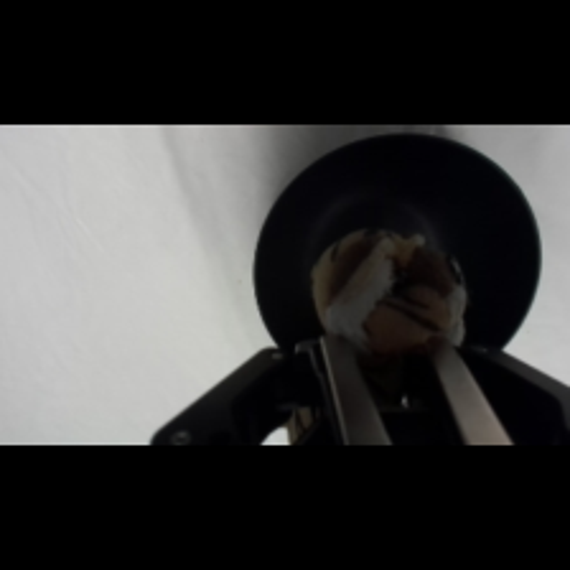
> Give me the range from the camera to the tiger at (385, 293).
Around 107 millimeters.
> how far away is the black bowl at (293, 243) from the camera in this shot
Close to 230 millimeters.
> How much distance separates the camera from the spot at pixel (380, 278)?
109 millimeters, roughly.
